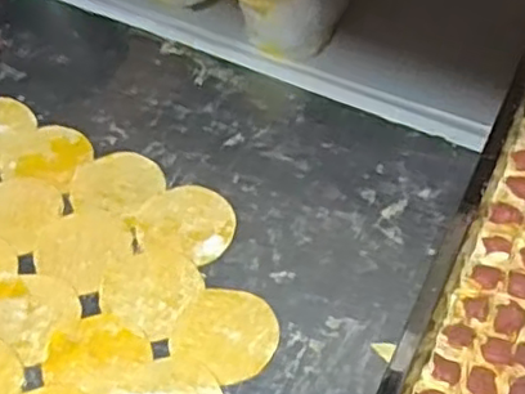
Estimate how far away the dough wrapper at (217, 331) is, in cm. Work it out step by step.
Endpoints: (185, 310), (271, 360)
True size ≈ 7.9 cm
Apparent size = √((271 - 185)² + (360 - 310)²) = 99 px
Focal length ≈ 760 px
Depth = focal length × true size / apparent size = 760 × 7.9 / 99 = 60.6 cm
